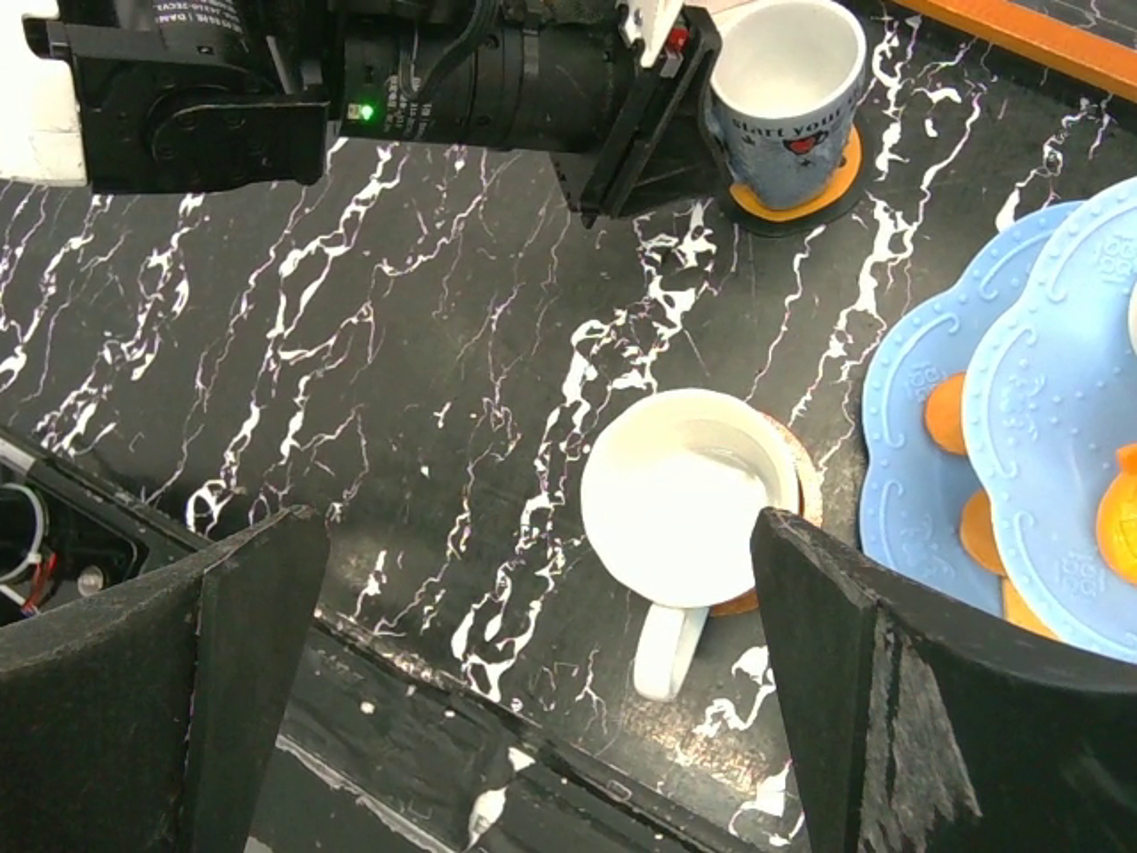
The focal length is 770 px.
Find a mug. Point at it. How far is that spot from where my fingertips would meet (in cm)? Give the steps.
Where the fingertips would meet: pixel (533, 526), depth: about 14.9 cm
Mug: pixel (690, 461), depth: about 32.7 cm
Forward = object depth - fingertip depth = 32.7 - 14.9 = 17.8 cm
Right of the fingertips: about 5.7 cm
Down from the fingertips: about -0.7 cm
Straight-line distance = sqrt(forward^2 + right^2 + down^2) = sqrt(17.8^2 + 5.7^2 + (-0.7)^2) = 18.7 cm
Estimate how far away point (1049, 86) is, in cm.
39.9
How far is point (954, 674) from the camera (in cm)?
7.3
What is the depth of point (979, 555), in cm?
35.0
